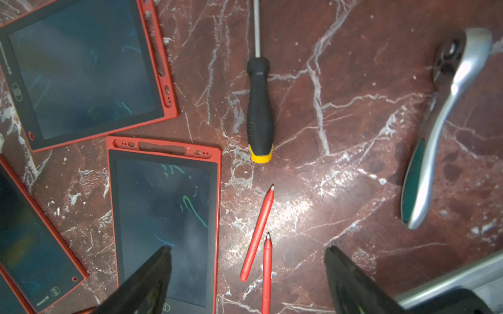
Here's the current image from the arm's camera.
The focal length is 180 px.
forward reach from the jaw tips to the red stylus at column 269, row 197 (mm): 87
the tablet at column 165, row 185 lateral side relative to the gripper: left
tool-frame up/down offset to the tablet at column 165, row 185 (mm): down: 36
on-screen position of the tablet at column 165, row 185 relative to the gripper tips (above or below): above
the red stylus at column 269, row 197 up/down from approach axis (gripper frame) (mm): down: 35
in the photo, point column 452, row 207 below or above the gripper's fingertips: above
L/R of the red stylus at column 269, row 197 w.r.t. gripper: right
